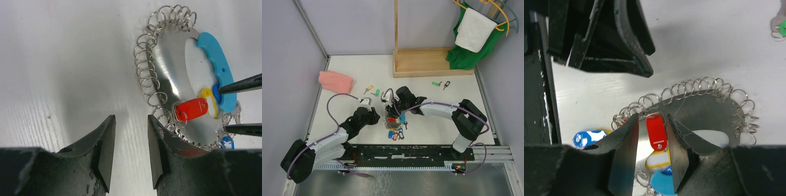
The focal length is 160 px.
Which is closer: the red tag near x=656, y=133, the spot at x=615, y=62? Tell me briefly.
The spot at x=615, y=62 is in front.
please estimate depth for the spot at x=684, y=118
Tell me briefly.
Roughly 214 millimeters.
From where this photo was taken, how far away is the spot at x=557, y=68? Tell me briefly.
Looks like 245 millimeters.
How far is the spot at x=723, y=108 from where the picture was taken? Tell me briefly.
The depth is 208 millimeters.
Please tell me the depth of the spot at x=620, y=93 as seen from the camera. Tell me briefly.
Roughly 228 millimeters from the viewpoint.
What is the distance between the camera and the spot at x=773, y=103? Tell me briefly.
Looks like 200 millimeters.
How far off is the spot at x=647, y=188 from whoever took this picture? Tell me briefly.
It's roughly 216 millimeters from the lens.
